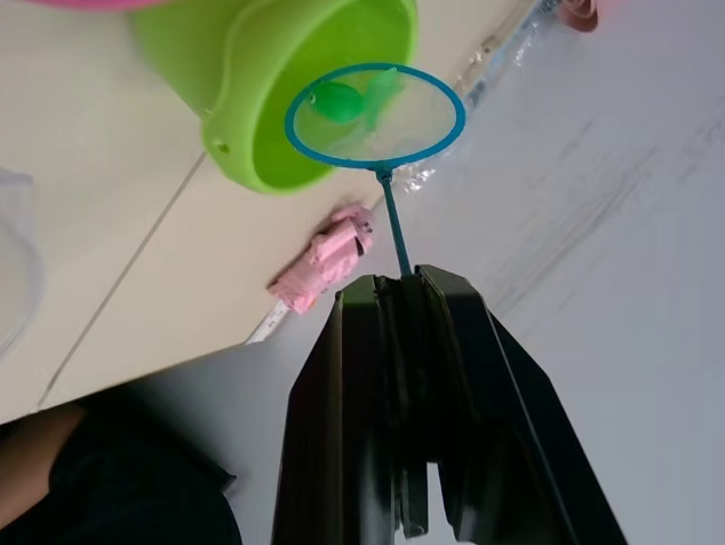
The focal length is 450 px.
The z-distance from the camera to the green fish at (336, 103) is 0.17 m.
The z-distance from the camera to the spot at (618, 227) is 0.64 m.
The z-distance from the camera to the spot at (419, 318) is 0.07 m.
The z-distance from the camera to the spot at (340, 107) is 0.17 m.
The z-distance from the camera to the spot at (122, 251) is 0.33 m.
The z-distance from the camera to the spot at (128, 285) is 0.36 m.
